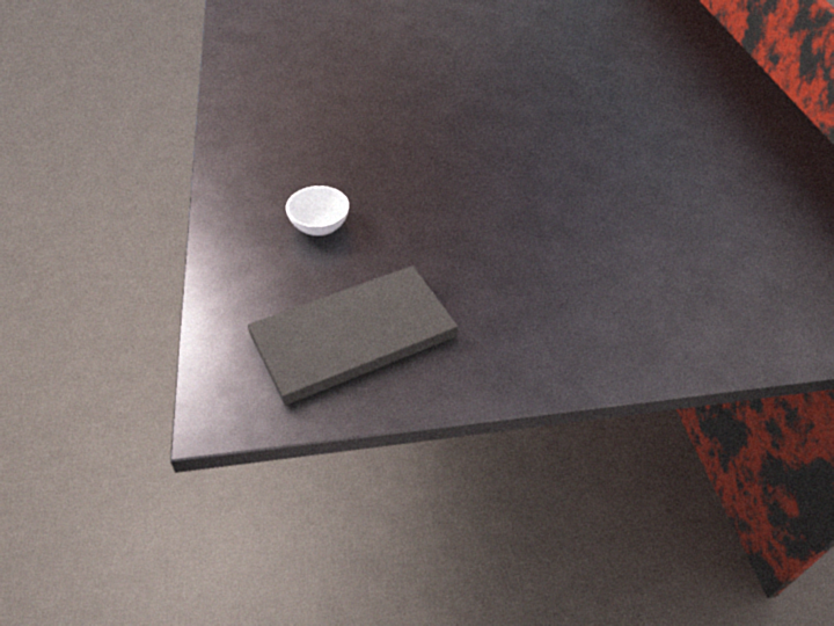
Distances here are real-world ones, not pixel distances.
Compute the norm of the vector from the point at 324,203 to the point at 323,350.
30 centimetres
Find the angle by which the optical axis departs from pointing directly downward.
42 deg
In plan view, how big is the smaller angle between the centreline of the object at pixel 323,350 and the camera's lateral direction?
28 deg
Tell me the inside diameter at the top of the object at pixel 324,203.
9 centimetres
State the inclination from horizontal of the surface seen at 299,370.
0 deg
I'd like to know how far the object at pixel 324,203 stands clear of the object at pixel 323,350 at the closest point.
12 centimetres
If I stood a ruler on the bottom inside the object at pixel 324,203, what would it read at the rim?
3 centimetres
